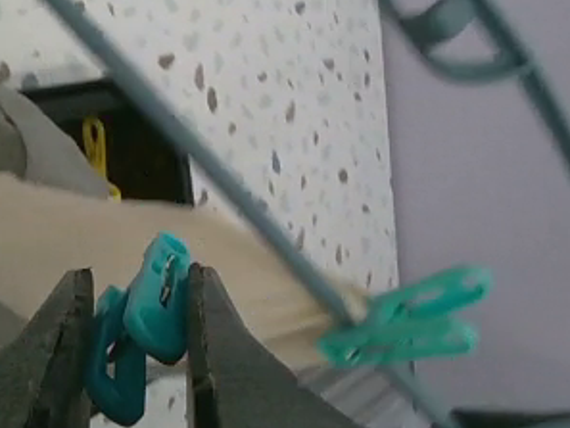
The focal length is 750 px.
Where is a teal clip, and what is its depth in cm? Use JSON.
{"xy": [411, 323], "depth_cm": 21.5}
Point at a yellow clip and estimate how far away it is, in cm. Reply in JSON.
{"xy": [91, 127], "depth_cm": 49.4}
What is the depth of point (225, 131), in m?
0.624
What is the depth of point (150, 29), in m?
0.558
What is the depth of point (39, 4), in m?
0.478
